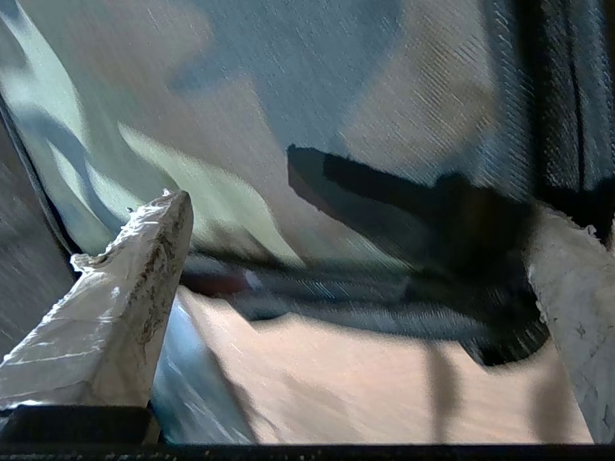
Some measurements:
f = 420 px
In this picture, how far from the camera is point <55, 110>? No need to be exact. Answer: Approx. 224 millimetres
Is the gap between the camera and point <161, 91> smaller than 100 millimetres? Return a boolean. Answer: False
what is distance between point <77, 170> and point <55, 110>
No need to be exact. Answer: Approx. 33 millimetres
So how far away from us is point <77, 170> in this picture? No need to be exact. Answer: Approx. 236 millimetres
